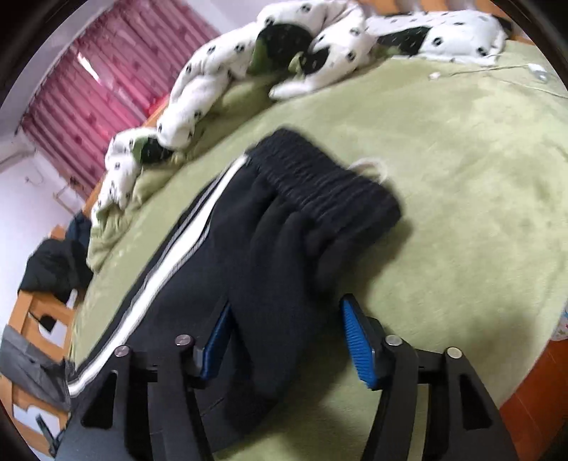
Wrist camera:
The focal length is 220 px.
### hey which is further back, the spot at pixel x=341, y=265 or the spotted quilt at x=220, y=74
The spotted quilt at x=220, y=74.

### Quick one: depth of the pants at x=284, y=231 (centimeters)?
12.7 centimetres.

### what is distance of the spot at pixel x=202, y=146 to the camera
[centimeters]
60.3 centimetres.

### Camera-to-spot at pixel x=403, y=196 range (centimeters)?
14.4 centimetres.

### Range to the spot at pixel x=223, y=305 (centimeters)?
10.8 centimetres.

